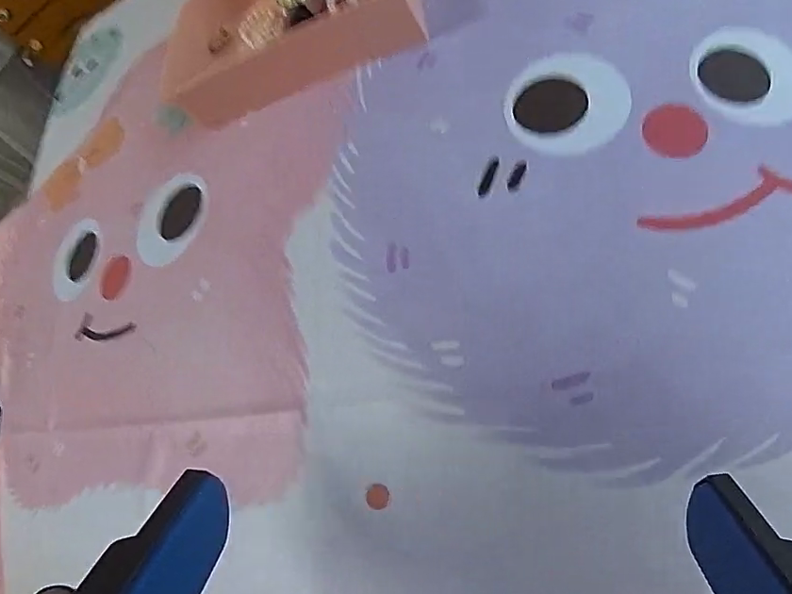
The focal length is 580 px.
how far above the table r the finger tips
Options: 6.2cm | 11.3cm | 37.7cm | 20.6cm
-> 11.3cm
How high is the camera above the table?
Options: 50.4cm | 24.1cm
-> 24.1cm
